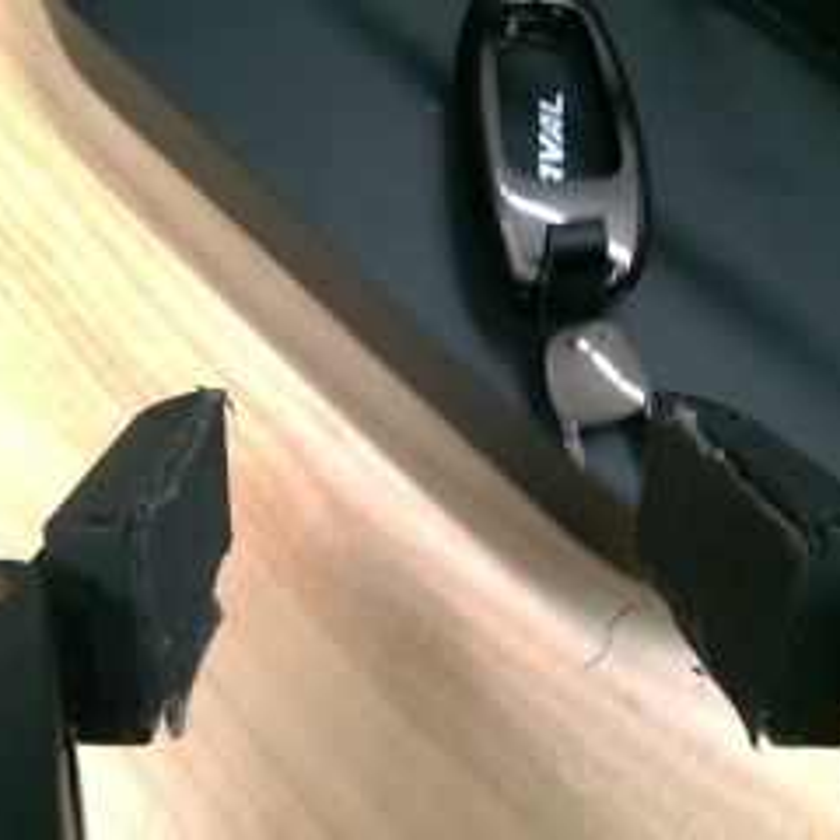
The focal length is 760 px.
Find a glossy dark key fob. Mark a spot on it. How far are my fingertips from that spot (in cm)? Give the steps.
Where the fingertips would meet: at (433, 463), depth ≈ 11.2 cm
Glossy dark key fob: at (547, 117), depth ≈ 18.6 cm
Ahead = object depth - fingertip depth = 18.6 - 11.2 = 7.4 cm
Right of the fingertips ≈ 3.4 cm
Down from the fingertips ≈ -8.1 cm
Total distance = sqrt(ahead^2 + right^2 + down^2) = sqrt(7.4^2 + 3.4^2 + (-8.1)^2) = 11.5 cm
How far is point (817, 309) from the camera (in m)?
0.176
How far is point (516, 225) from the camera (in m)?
0.163
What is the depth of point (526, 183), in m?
0.168
